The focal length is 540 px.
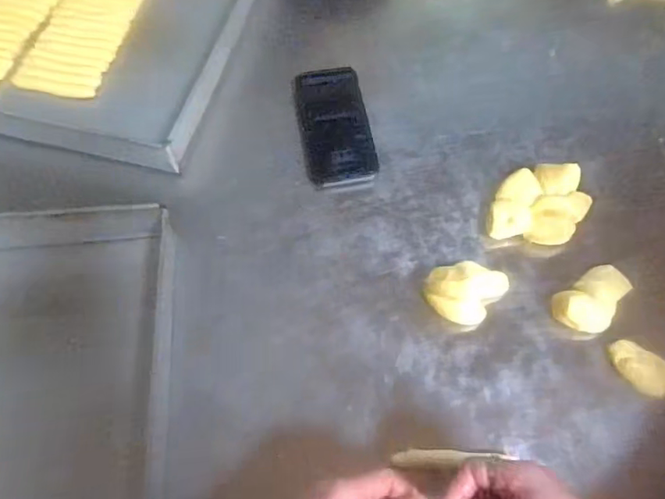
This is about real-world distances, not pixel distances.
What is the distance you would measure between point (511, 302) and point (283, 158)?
1.001 feet

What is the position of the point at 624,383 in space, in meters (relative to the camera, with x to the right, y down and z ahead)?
(0.282, 0.129, 0.526)

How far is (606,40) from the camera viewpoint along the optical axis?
76.7 centimetres

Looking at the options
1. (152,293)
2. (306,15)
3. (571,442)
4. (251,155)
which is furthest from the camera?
(306,15)

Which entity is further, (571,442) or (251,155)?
(251,155)

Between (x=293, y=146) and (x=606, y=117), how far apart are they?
391mm

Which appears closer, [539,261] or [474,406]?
[474,406]

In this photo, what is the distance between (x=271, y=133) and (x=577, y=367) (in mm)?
427

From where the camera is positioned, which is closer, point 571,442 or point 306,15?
point 571,442

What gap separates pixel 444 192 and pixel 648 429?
1.011 feet

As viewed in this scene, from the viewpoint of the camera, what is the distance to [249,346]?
563 millimetres

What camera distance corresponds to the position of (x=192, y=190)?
617 mm

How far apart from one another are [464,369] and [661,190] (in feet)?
1.02

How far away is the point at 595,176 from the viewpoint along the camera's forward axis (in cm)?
62.5

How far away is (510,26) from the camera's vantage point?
0.80 meters

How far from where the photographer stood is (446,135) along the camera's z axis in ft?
2.19

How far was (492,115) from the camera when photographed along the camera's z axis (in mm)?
691

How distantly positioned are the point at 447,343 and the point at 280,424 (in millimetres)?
184

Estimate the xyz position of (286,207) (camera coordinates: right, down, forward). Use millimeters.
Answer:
(-53, -48, 616)

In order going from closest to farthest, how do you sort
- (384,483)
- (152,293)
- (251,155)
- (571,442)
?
1. (384,483)
2. (571,442)
3. (152,293)
4. (251,155)

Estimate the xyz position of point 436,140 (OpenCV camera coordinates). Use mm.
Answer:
(127, -133, 659)

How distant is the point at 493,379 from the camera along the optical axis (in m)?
0.54

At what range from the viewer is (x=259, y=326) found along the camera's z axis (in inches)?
22.42
